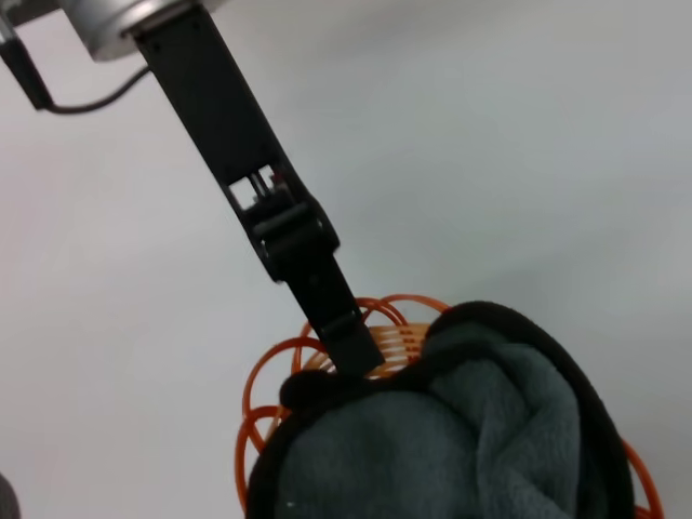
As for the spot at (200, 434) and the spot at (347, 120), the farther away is the spot at (347, 120).
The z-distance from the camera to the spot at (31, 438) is 39.4 centimetres.
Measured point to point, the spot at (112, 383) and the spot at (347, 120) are 21.9 centimetres apart.
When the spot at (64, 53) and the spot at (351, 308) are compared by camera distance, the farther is the spot at (64, 53).
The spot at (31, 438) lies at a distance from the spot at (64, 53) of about 27.9 centimetres.
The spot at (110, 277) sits 42.1 centimetres from the camera.
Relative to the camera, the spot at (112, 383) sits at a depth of 39.7 centimetres.
